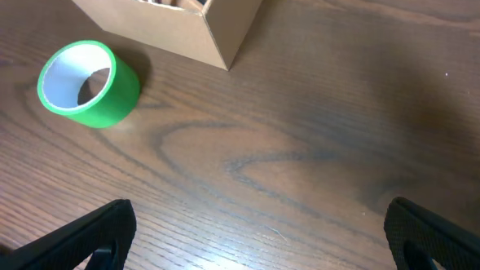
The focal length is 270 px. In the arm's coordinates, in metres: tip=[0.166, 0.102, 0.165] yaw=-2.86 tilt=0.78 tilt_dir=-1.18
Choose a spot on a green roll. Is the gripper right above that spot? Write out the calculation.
Green roll: pixel (85, 82)
Going straight down, the gripper lands at: (278, 217)
Offset right in the image ≈ -0.242 m
Offset up in the image ≈ 0.158 m
Image right, in the arm's axes = (cos(yaw), sin(yaw)) = (cos(-2.86), sin(-2.86)) = (-0.961, -0.278)
Image up, in the arm's axes = (-sin(yaw), cos(yaw)) = (0.278, -0.961)
Move = offset right × image right + offset up × image up = -0.242 × (-0.961, -0.278) + 0.158 × (0.278, -0.961) = (0.276, -0.085) m
Goal = tip + move = (0.166, 0.102) + (0.276, -0.085) = (0.442, 0.017) m
Distance to move = √(0.276² + (-0.085)²) = 0.289 m
Lined up (within 0.02 m)? 0.289 ≥ 0.02, so no
